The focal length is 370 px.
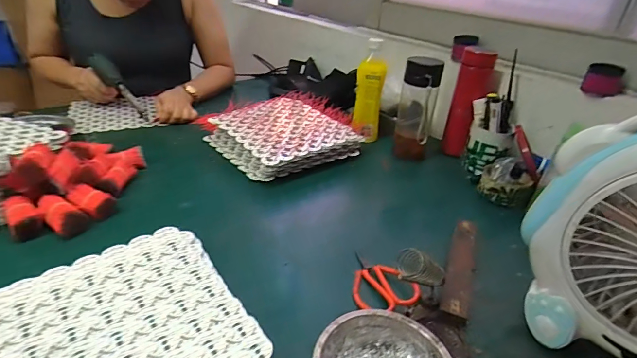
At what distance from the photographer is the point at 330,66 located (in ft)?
3.369

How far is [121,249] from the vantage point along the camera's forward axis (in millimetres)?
447

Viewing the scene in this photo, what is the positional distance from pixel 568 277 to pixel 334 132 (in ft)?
1.480

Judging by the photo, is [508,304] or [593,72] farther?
[593,72]

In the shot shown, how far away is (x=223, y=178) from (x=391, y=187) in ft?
1.279

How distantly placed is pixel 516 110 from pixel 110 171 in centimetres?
73.3

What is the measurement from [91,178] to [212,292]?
12.44 inches

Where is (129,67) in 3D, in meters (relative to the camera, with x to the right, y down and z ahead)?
(-0.471, -0.277, 0.924)

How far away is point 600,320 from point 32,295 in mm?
573

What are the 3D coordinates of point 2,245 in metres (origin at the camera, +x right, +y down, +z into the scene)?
(-0.412, 0.087, 0.484)

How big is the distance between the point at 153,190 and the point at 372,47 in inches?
19.07

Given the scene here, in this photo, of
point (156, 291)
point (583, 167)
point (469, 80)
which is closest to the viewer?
point (583, 167)

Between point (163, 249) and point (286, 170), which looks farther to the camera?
point (286, 170)

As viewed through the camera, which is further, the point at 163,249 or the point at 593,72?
the point at 593,72

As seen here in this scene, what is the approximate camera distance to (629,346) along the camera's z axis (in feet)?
1.189

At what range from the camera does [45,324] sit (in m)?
0.350

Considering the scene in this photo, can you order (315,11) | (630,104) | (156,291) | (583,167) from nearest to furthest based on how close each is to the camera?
(583,167) < (156,291) < (630,104) < (315,11)

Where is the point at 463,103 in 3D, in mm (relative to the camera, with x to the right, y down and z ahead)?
(283, -147, 724)

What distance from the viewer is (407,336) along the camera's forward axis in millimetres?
379

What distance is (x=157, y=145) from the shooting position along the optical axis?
0.758 metres

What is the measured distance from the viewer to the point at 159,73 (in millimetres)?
983

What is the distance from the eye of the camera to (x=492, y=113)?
0.659 m

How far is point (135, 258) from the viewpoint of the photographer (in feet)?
1.414
